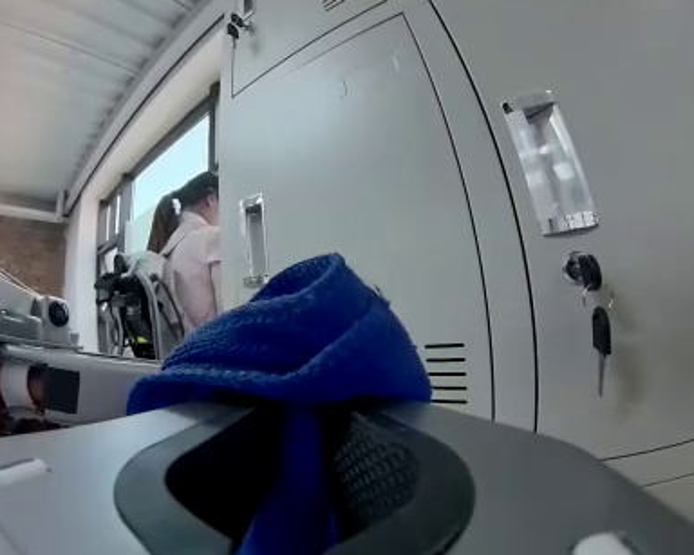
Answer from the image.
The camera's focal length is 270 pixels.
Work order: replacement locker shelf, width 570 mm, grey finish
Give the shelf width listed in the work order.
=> 570 mm
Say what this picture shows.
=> A bunched blue cloth sits at the gripper in front of grey metal lockers, with a person standing near a window in the background.
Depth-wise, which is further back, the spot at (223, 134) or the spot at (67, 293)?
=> spot at (67, 293)
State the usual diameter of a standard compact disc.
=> A standard compact disc is 120 mm in diameter.
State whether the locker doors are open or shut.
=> The locker doors are shut.
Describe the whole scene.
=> Grey metal lockers with handles and keys fill much of the view, and a blue cloth is bunched up in front of them at the gripper. On the left, a person with a ponytail and a light top stands by a bright window, with some equipment nearby. A pale ceiling and part of a brick wall are also visible.
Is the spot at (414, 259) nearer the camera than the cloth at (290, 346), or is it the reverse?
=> cloth at (290, 346)
